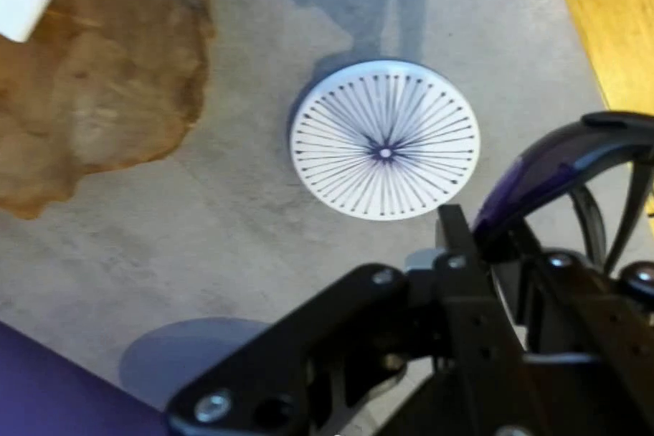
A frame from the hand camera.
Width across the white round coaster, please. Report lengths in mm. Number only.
103

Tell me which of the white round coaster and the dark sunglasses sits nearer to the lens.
dark sunglasses

